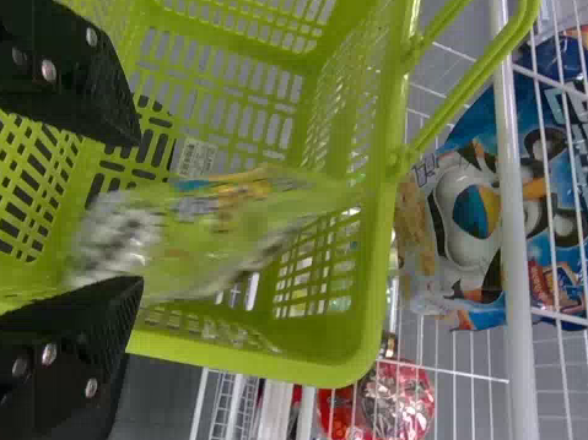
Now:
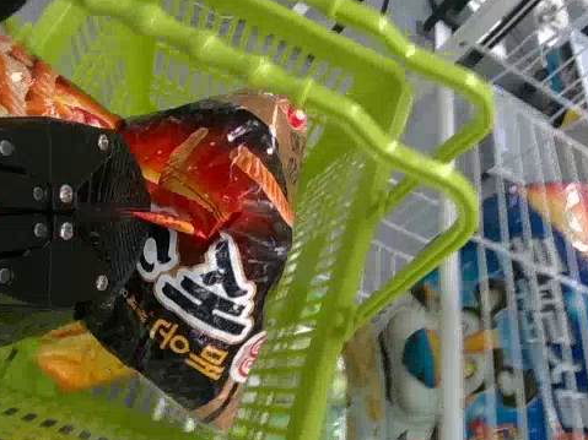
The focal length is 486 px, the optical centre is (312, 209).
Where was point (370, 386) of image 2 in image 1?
[421, 245]
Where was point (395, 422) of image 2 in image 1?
[449, 272]
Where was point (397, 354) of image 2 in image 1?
[447, 212]
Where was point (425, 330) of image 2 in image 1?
[475, 185]
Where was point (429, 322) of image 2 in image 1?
[479, 179]
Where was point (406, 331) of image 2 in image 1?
[456, 189]
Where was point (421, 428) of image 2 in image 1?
[475, 275]
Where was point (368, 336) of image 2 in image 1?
[417, 199]
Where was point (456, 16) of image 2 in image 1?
out of view
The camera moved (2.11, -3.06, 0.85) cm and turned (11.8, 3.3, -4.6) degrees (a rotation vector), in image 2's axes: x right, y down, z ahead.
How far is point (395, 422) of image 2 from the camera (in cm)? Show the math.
In image 1: (449, 272)
Lens distortion: small
With the camera's turn undone = (449, 272) rotated by (-11.8, -3.3, 4.6) degrees = (416, 387)
Parallax in y = 387 − 422 = -35 px
Pixels from centre = 387 − 209 = 178 px
Depth = (focal length × move down − pixels from centre × move ahead) / parallax = (486 × (-3.06) − 178 × 0.85) / (-35) = (-1487.16 − 151.3) / (-35) = -1638.46 / (-35) = 46.8 cm
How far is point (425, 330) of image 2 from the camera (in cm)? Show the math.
In image 1: (475, 185)
Lens distortion: small
With the camera's turn undone = (475, 185) rotated by (-11.8, -3.3, 4.6) degrees = (444, 297)
Parallax in y = 297 − 330 = -33 px
Pixels from centre = 297 − 209 = 88 px
Depth = (focal length × move down − pixels from centre × move ahead) / parallax = (486 × (-3.06) − 88 × 0.85) / (-33) = (-1487.16 − 74.8) / (-33) = -1561.96 / (-33) = 47.3 cm
